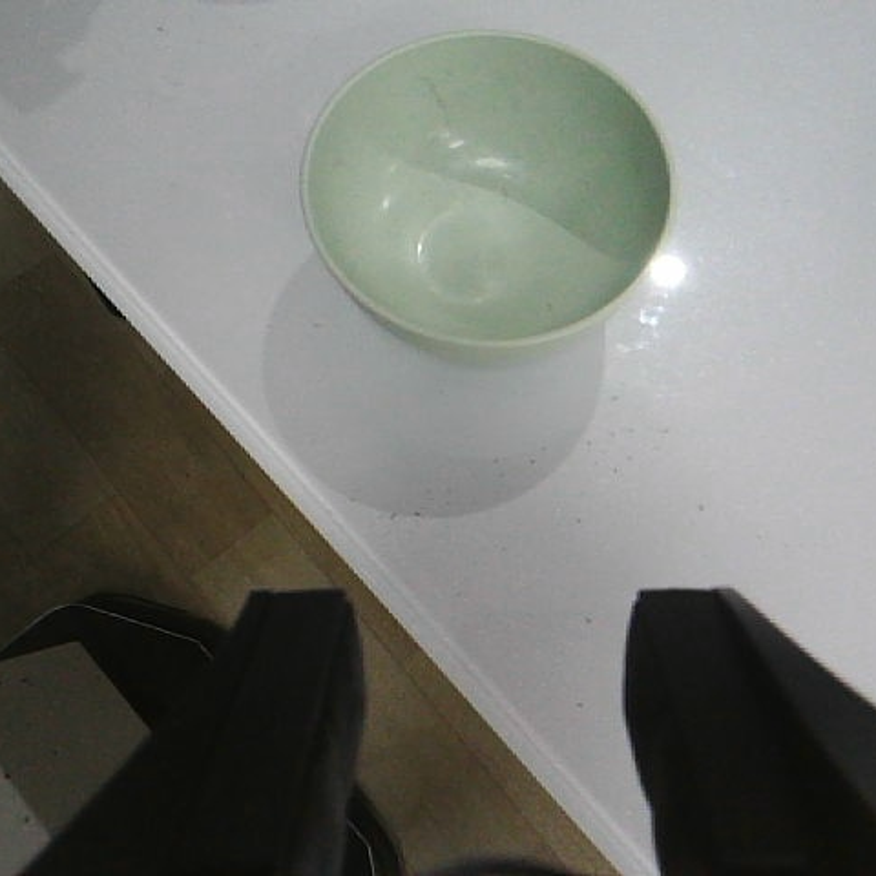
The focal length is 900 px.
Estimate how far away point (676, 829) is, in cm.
8.9
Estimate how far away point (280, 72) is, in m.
0.412
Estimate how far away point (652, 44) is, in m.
0.425
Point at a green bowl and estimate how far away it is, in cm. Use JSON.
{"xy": [488, 190], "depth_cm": 37.1}
